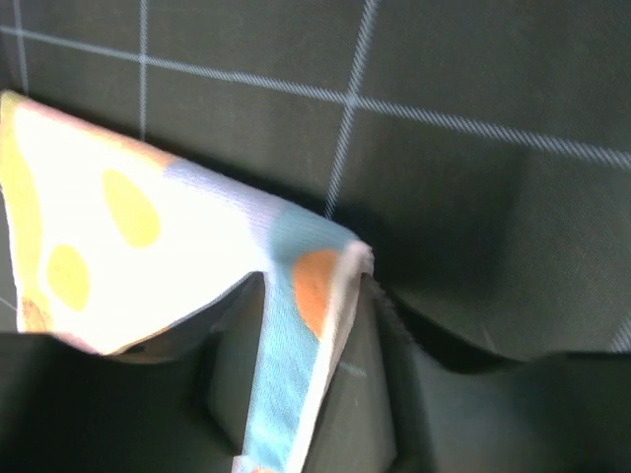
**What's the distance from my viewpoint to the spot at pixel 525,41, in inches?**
~4.3 inches.

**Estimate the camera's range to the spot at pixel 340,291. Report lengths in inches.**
~5.7 inches.

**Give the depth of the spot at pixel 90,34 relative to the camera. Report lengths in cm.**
~19.3 centimetres.

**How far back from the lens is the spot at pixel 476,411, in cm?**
~5.0 centimetres.

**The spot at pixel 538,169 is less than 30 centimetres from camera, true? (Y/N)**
Y.

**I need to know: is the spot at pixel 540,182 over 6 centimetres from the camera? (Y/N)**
Y.

